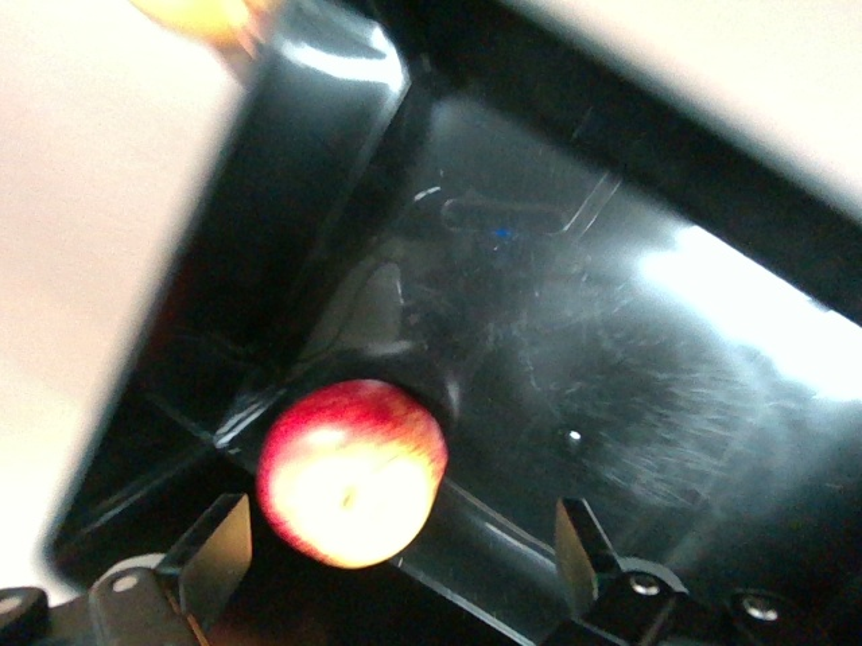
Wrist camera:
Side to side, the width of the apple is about 75 mm.
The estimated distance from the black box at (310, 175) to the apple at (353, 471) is 117 mm.
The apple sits 202 mm from the camera.
